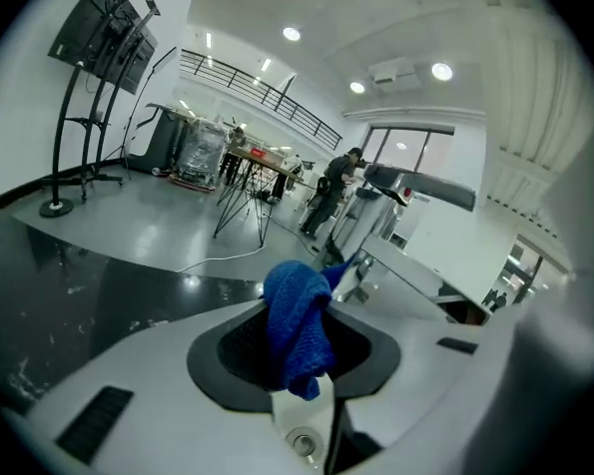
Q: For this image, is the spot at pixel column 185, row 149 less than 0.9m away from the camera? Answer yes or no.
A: no
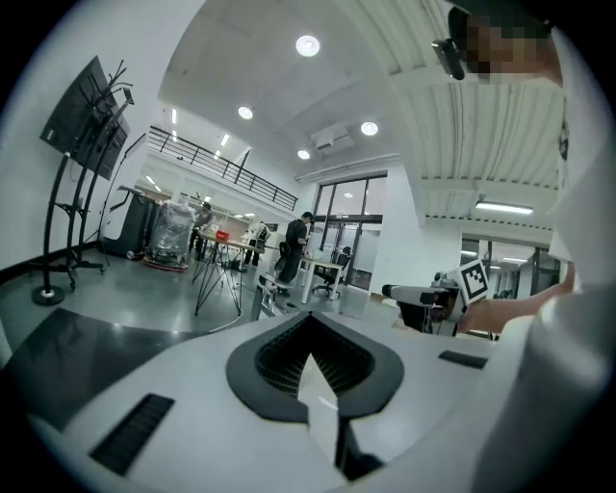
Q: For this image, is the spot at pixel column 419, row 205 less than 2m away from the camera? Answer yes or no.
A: no
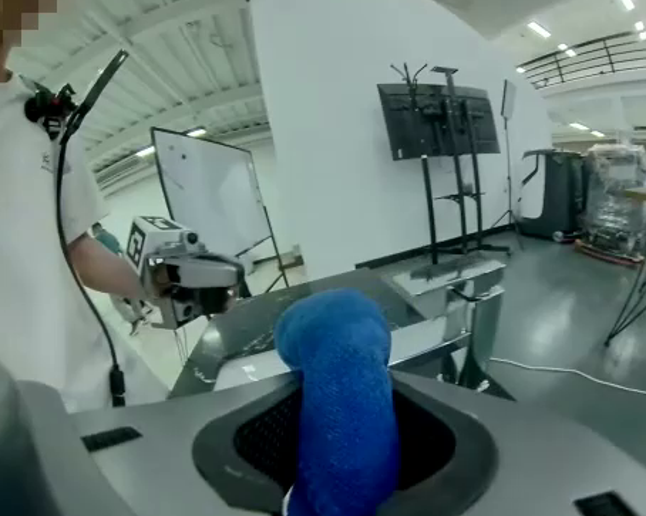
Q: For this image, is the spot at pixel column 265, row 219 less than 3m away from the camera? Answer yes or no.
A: yes
